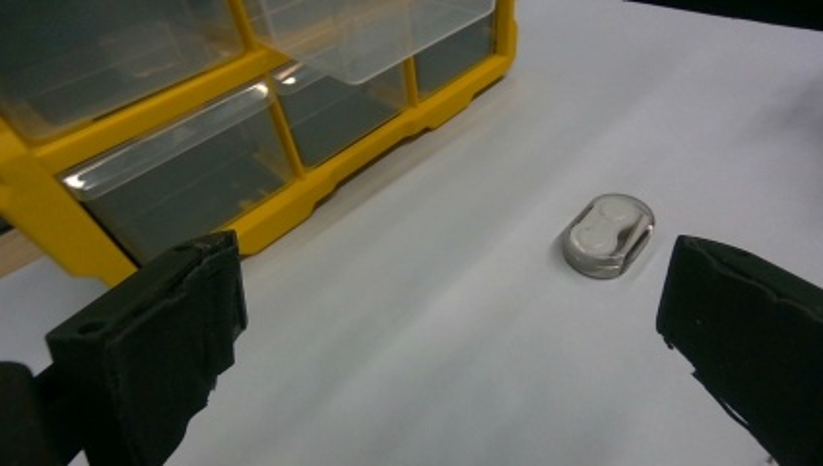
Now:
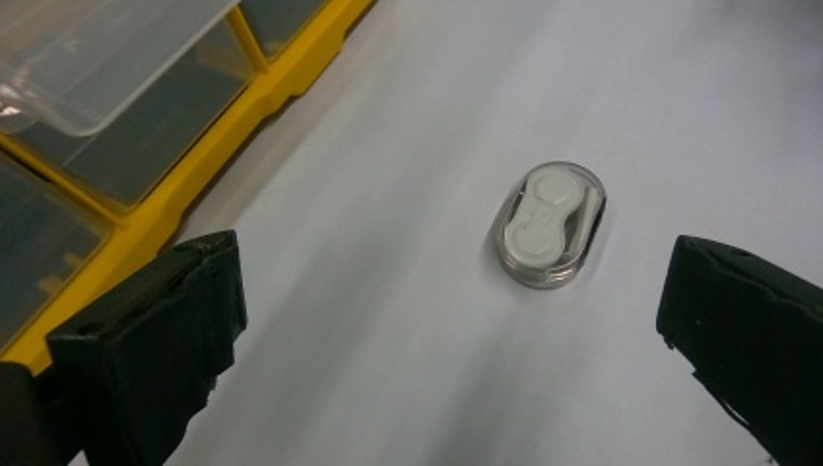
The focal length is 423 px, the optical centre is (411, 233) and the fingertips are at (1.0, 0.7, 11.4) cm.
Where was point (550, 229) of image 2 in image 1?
[606, 234]
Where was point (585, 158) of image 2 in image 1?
[645, 202]
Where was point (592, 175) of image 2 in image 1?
[648, 208]
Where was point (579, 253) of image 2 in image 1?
[627, 253]
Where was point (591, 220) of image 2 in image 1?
[639, 234]
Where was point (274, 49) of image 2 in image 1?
[425, 93]
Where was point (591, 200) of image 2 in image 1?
[642, 223]
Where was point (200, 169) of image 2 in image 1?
[357, 157]
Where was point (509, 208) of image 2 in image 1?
[578, 215]
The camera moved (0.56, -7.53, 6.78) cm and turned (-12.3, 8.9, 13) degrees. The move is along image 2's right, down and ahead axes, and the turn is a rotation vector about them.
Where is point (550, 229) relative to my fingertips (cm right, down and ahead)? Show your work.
Same point in image 1: (606, 234)
Lens distortion: small
Without the rotation = (606, 234) rotated by (12.3, -8.9, -13) degrees = (522, 109)
Shift in y = 109 - 229 = -120 px
Pixels from centre = 109 - 233 = -124 px
Depth = (focal length * move down - pixels from centre * move ahead) / shift = (423 * (-7.53) - (-124) * 6.78) / (-120) = (-3185.19 - (-840.72)) / (-120) = -2344.47 / (-120) = 19.5 cm
Right of the camera = (x - centre x) * depth / focal length = (550 - 411) * 19.5 / 423 = 6.4 cm
Down from the camera = (y - centre y) * depth / focal length = (229 - 233) * 19.5 / 423 = -0.2 cm
From the fingertips = (right, down, depth) - fingertips = (6.4, -0.2, 19.5) - (1.0, 0.7, 11.4) = (5.4, -0.9, 8.1) cm
If I closed now, would that point be between the fingertips? no
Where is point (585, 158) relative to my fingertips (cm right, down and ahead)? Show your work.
Same point in image 1: (645, 202)
Lens distortion: small
Without the rotation = (645, 202) rotated by (12.3, -8.9, -13) degrees = (553, 69)
Shift in y = 69 - 158 = -89 px
Pixels from centre = 69 - 233 = -164 px
Depth = (focal length * move down - pixels from centre * move ahead) / shift = (423 * (-7.53) - (-164) * 6.78) / (-89) = (-3185.19 - (-1111.92)) / (-89) = -2073.27 / (-89) = 23.3 cm
Right of the camera = (x - centre x) * depth / focal length = (585 - 411) * 23.3 / 423 = 9.6 cm
Down from the camera = (y - centre y) * depth / focal length = (158 - 233) * 23.3 / 423 = -4.1 cm
From the fingertips = (right, down, depth) - fingertips = (9.6, -4.1, 23.3) - (1.0, 0.7, 11.4) = (8.6, -4.8, 11.9) cm
If I closed now, would that point be between the fingertips? no
